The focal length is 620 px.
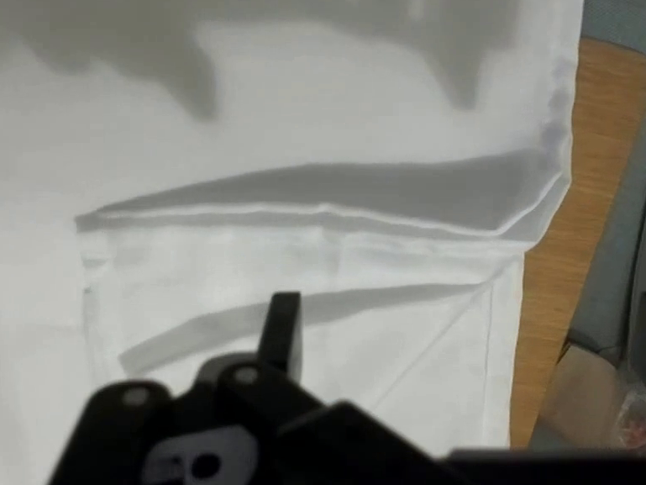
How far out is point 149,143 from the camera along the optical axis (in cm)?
22.7

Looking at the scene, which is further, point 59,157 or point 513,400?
point 513,400

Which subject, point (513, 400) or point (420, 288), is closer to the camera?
point (420, 288)

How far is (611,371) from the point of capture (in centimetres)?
59.1

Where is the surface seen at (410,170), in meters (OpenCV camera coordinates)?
(0.035, -0.029, 0.243)

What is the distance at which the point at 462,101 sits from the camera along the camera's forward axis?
0.24 meters

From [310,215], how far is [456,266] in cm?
6.0

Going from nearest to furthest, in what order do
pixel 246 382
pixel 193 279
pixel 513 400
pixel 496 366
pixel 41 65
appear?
pixel 246 382 < pixel 41 65 < pixel 193 279 < pixel 496 366 < pixel 513 400

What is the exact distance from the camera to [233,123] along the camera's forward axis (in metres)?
0.23

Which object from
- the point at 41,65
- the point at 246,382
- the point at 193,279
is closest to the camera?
the point at 246,382

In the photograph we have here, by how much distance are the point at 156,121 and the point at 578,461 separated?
0.596 ft

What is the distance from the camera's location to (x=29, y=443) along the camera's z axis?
0.860ft

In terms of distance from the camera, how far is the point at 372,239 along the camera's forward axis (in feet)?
0.76

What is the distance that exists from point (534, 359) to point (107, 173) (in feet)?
0.70

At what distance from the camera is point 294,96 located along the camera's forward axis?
8.98 inches

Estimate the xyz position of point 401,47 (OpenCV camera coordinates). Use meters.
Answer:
(0.029, -0.072, 0.227)

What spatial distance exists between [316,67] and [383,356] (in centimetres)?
11.8

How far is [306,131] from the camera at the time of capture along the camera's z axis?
0.765 ft

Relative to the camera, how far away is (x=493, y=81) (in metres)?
0.24

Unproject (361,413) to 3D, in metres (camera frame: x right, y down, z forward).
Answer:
(0.006, 0.027, 0.097)

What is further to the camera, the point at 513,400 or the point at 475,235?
the point at 513,400

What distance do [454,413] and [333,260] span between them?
3.90 inches

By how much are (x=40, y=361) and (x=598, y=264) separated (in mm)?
518
